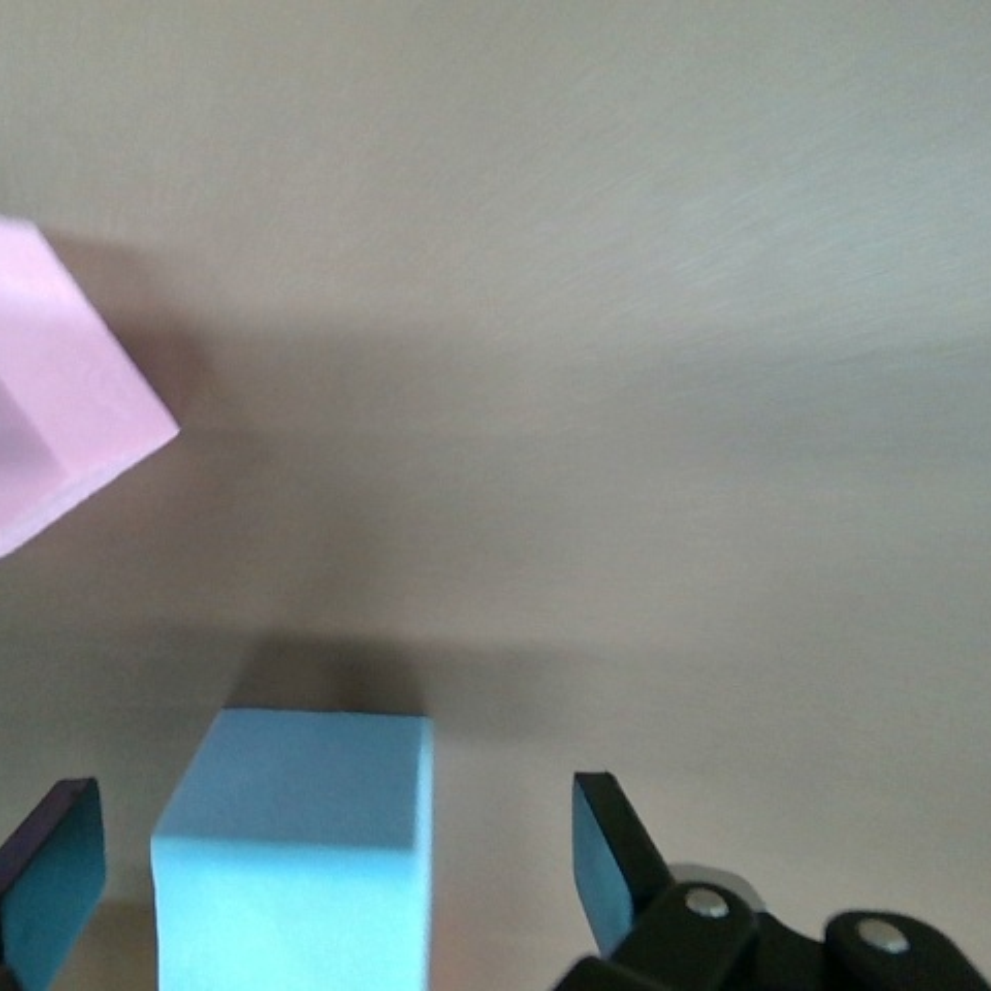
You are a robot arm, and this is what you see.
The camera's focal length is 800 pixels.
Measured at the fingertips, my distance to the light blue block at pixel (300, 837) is 13 mm.
